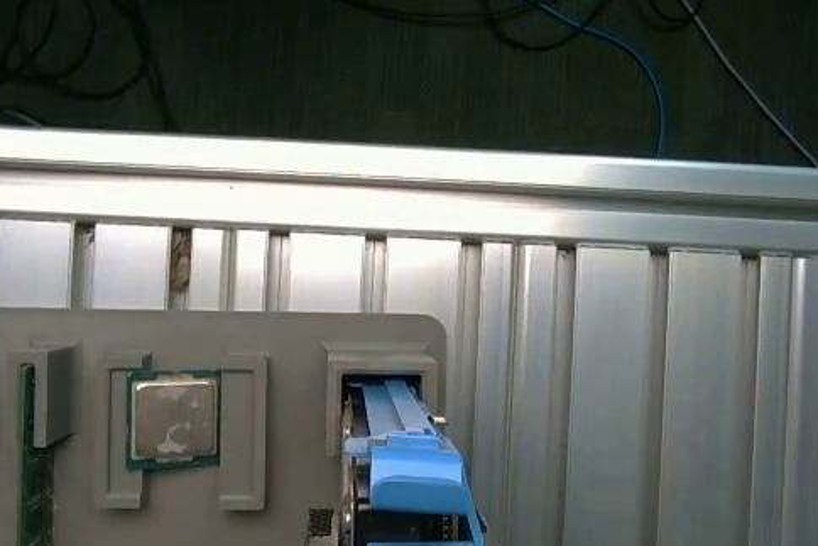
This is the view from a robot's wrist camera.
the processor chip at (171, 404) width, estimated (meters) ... 0.033
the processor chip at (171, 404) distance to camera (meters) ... 0.256
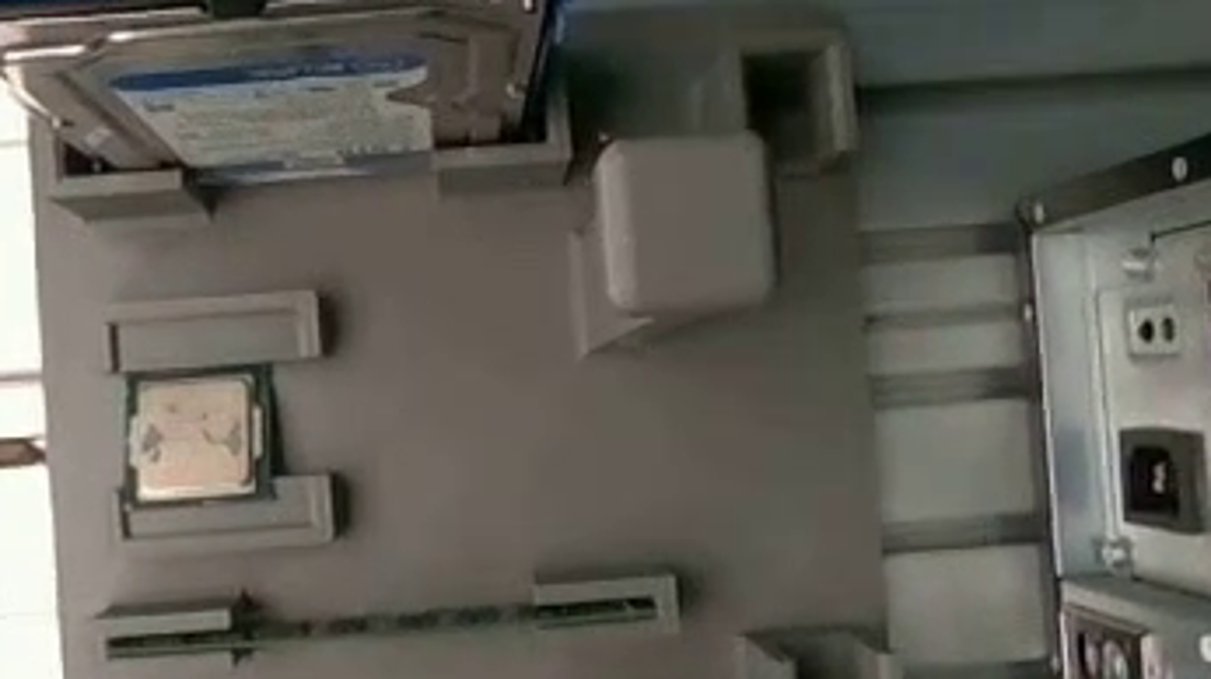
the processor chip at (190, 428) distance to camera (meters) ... 0.356
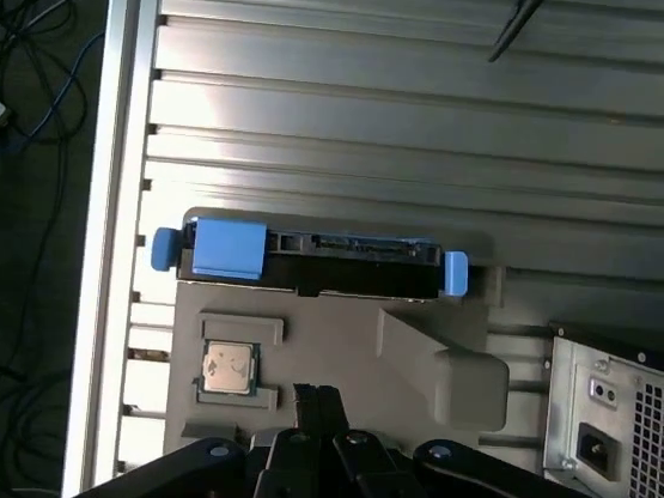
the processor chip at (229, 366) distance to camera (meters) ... 0.315
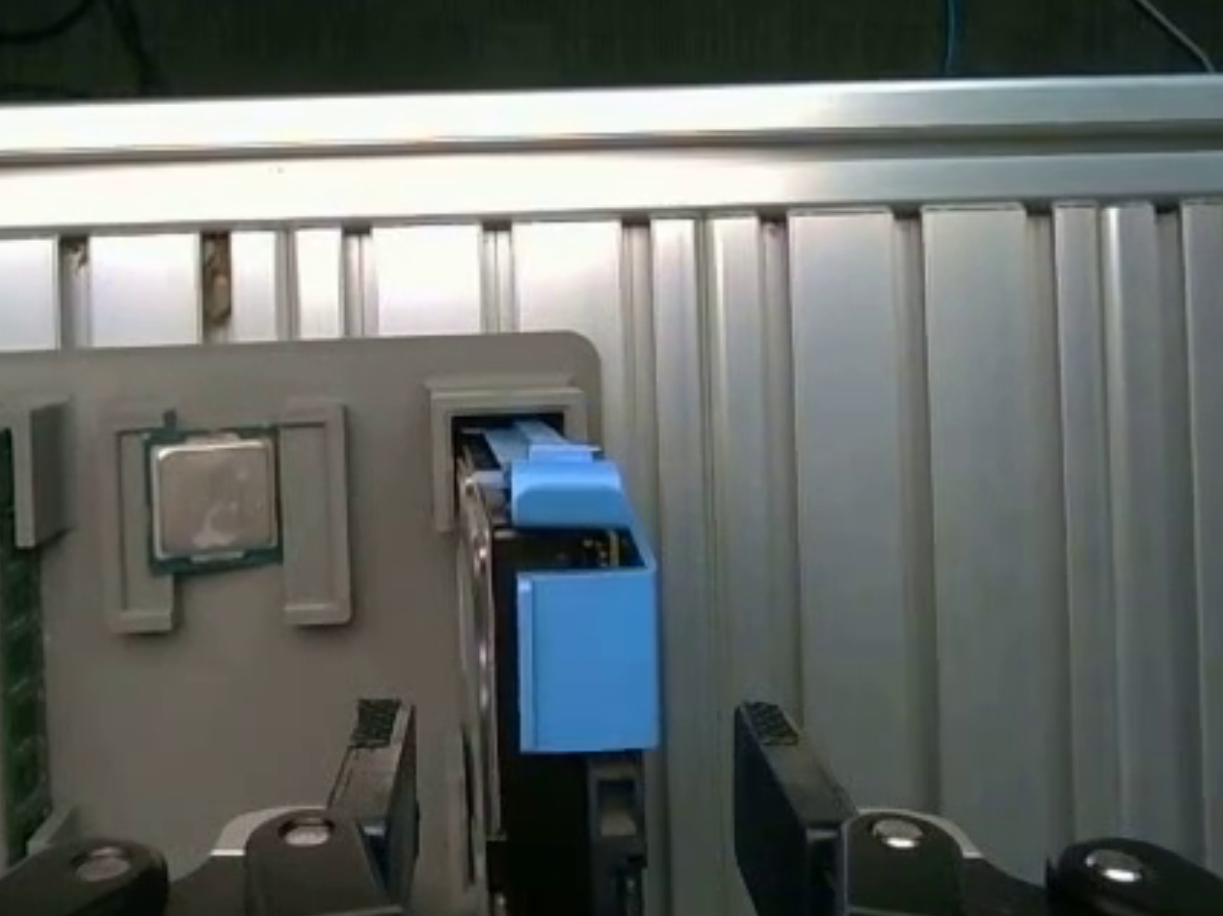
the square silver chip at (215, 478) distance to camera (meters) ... 0.303
